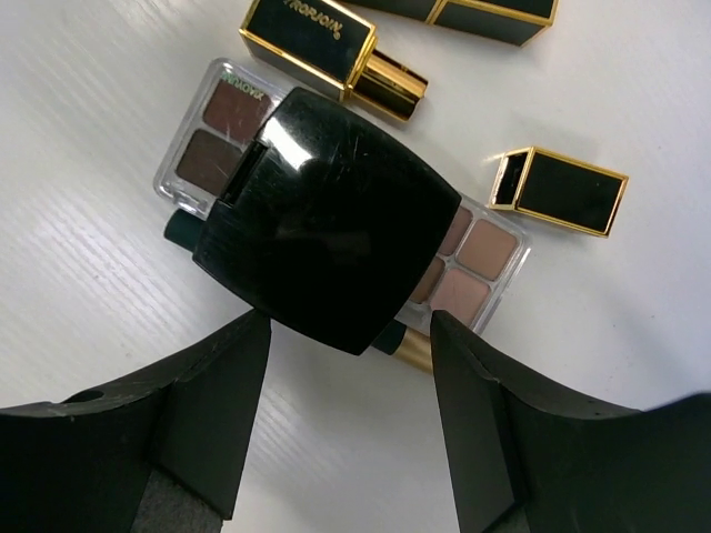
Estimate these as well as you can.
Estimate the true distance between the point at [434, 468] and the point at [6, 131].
about 20.5 cm
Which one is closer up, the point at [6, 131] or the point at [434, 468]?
the point at [6, 131]
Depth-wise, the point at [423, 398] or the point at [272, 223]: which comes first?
the point at [272, 223]
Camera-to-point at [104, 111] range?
about 15.2 cm
